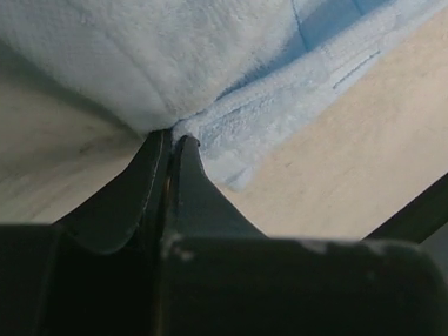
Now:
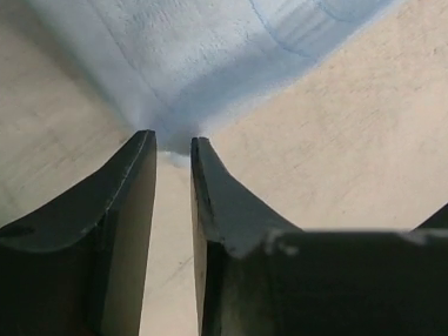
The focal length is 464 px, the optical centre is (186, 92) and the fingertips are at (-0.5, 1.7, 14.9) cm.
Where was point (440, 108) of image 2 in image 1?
[440, 95]
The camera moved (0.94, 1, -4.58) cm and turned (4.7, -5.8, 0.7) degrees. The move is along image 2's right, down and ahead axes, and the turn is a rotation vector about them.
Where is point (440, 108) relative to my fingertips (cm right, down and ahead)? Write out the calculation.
In image 1: (440, 95)
Lens distortion: small
With the camera's turn undone = (440, 95) rotated by (-4.7, 5.8, -0.7) degrees = (506, 131)
Shift in x = 506 - 440 = 66 px
Pixels from centre = 506 - 186 = 320 px
Depth = (focal length * move right - pixels from centre * move ahead) / shift = (464 * 0.94 - 320 * (-4.58)) / 66 = (436.16 - (-1465.6)) / 66 = 1901.76 / 66 = 28.8 cm
Right of the camera: about 15.9 cm
Down from the camera: about 1.0 cm
Offset = (right, down, depth) - fingertips = (15.9, 1.0, 28.8) - (-0.5, 1.7, 14.9) = (16.4, -0.7, 13.9) cm
Between the fingers? no
